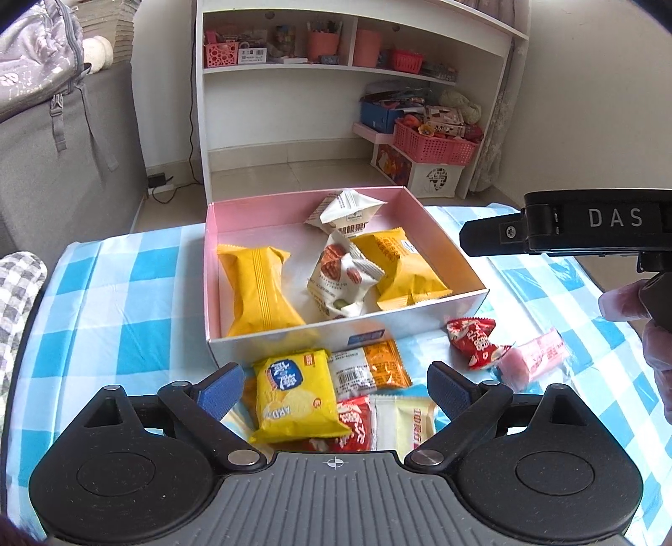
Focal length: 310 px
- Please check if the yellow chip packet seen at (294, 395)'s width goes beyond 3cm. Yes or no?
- yes
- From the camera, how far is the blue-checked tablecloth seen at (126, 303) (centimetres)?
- I'd estimate 26.9cm.
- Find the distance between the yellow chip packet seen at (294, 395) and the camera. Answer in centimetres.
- It's about 19.4cm away.
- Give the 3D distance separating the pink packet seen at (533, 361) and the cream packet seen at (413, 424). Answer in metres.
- My estimate is 0.131m.
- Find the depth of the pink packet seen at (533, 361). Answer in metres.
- I'd say 0.242m.
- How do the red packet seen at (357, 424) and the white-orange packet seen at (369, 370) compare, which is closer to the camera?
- It's the red packet.
